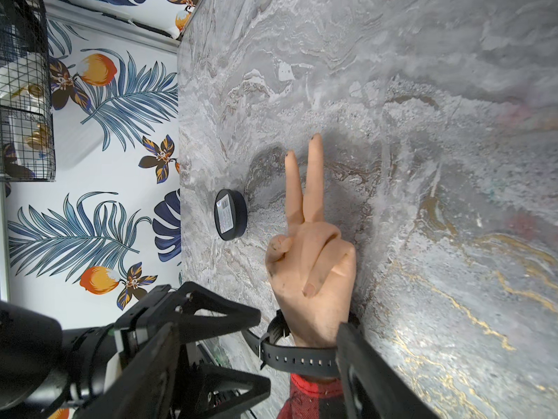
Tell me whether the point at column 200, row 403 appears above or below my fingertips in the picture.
The point at column 200, row 403 appears below the fingertips in the picture.
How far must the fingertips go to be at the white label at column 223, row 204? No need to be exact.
It measures 12 in.
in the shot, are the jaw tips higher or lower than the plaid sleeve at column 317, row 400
In the shot, the jaw tips appear higher than the plaid sleeve at column 317, row 400.
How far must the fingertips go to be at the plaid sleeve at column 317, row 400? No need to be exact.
It measures 6 in.
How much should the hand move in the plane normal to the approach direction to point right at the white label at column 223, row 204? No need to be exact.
Move the gripper 2 in left and 4 in down.
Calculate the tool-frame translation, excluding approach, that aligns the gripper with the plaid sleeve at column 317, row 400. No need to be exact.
Shift 2 in right and 5 in down.
